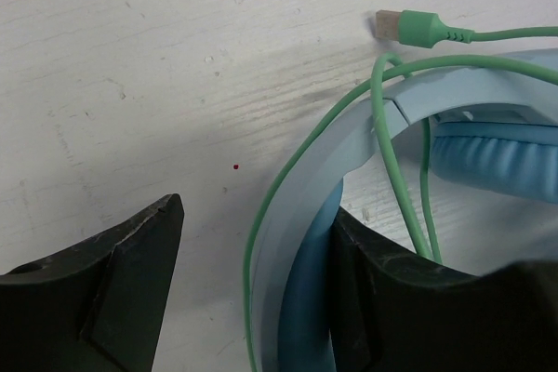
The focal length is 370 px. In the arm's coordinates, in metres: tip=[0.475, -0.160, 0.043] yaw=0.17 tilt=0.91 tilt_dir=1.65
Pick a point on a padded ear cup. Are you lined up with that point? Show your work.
Padded ear cup: at (515, 160)
Going straight down, the gripper lands at: (242, 201)
Offset right in the picture ~ 0.086 m
Offset up in the picture ~ 0.019 m
Picture right, in the arm's axes = (cos(yaw), sin(yaw)) = (cos(0.17), sin(0.17)) = (0.986, 0.169)
Picture up, in the arm's axes = (-sin(yaw), cos(yaw)) = (-0.169, 0.986)
Move = offset right * picture right + offset up * picture up = 0.086 * (0.986, 0.169) + 0.019 * (-0.169, 0.986) = (0.082, 0.033) m
Target = tip + move = (0.475, -0.160) + (0.082, 0.033) = (0.557, -0.127) m
Length of the move = sqrt(0.082**2 + 0.033**2) = 0.088 m
Lined up (within 0.02 m)? 0.088 >= 0.02, so no
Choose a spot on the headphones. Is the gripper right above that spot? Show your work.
Headphones: at (499, 119)
Going straight down, the gripper lands at: (242, 201)
Offset right in the picture ~ 0.085 m
Offset up in the picture ~ 0.033 m
Picture right, in the arm's axes = (cos(yaw), sin(yaw)) = (cos(0.17), sin(0.17)) = (0.986, 0.169)
Picture up, in the arm's axes = (-sin(yaw), cos(yaw)) = (-0.169, 0.986)
Move = offset right * picture right + offset up * picture up = 0.085 * (0.986, 0.169) + 0.033 * (-0.169, 0.986) = (0.078, 0.047) m
Target = tip + move = (0.475, -0.160) + (0.078, 0.047) = (0.553, -0.113) m
Length of the move = sqrt(0.078**2 + 0.047**2) = 0.091 m
Lined up (within 0.02 m)? 0.091 >= 0.02, so no
